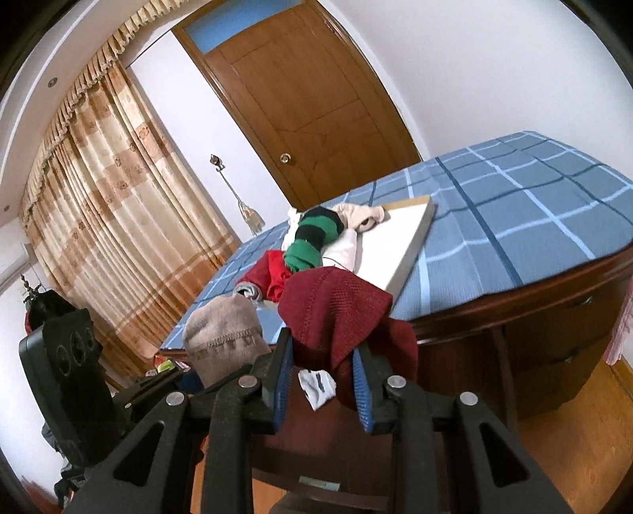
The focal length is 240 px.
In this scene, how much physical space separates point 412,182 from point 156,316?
6.690ft

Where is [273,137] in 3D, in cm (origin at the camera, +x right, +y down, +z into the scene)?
(-26.0, -80.9, 127.7)

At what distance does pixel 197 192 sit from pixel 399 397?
62.45 inches

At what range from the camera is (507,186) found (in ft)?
0.96

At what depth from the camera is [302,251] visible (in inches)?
14.33

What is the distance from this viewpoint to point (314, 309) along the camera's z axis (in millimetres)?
103

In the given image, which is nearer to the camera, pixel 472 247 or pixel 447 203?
pixel 472 247

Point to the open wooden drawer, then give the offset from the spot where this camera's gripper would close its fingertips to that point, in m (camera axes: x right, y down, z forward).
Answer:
[503,356], offset (0.212, 0.058, 0.077)

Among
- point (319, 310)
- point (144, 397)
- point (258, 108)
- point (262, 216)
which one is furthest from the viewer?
point (262, 216)

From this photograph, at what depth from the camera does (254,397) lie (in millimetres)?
71

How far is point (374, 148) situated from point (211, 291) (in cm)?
122.0

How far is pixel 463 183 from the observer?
0.38 meters

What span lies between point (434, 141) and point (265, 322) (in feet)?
4.42

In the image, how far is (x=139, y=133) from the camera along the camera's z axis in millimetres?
1034

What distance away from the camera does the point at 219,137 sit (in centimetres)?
125.1

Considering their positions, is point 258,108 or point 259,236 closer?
point 259,236

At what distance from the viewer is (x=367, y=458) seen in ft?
0.83

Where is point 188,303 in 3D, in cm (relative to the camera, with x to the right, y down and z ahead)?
(-96.8, 22.9, 163.8)
